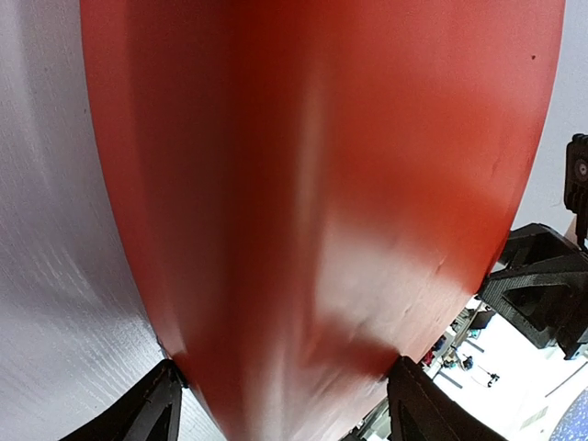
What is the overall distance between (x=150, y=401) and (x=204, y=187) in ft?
0.20

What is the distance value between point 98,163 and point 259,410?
0.08m

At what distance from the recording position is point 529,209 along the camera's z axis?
21.70 inches

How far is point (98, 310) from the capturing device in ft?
0.26

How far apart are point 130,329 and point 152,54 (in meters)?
0.09

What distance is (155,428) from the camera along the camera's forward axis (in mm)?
74

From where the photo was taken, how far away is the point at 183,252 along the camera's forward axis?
0.06m

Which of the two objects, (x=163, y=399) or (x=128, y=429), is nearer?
(x=128, y=429)

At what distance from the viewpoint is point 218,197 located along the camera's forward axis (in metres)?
0.05

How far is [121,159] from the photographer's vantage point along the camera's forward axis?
5.6 centimetres

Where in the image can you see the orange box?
[312,184]

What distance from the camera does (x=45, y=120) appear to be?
4.9 cm

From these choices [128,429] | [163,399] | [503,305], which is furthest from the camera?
[503,305]

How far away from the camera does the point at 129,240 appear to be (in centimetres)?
7.1

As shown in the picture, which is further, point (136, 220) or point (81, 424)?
point (81, 424)

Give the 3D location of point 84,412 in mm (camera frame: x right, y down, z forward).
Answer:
(-80, 78, 89)

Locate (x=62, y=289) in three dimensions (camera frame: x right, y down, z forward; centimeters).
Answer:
(-5.9, 2.0, 6.8)

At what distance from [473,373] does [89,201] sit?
291.7cm
